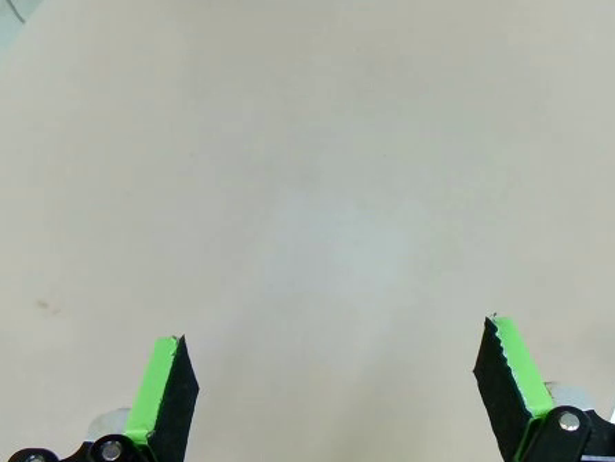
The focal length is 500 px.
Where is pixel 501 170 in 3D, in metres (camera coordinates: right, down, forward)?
(0.153, -0.047, 0.373)

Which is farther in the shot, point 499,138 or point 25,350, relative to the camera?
point 499,138

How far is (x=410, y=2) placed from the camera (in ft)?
1.339

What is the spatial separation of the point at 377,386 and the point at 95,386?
0.202 metres

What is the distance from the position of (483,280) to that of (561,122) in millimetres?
160

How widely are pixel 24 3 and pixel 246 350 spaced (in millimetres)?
1725

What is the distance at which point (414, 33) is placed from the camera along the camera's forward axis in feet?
1.312

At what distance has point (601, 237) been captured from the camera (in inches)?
14.26

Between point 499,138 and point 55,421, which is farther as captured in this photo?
point 499,138

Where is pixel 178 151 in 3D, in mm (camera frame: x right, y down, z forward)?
(-99, -61, 371)

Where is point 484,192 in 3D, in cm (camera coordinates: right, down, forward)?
(13.7, -2.9, 36.9)

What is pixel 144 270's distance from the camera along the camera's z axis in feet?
1.149

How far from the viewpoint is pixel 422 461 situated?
32.3 centimetres

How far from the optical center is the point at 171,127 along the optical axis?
1.233ft

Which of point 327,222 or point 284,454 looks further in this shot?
point 327,222

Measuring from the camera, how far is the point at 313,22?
40.0cm

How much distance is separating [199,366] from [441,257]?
190mm

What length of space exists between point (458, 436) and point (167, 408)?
28.1 centimetres

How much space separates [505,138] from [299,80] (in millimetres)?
173

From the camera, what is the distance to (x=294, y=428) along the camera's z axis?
1.075 feet

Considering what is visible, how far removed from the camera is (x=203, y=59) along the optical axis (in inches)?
15.36
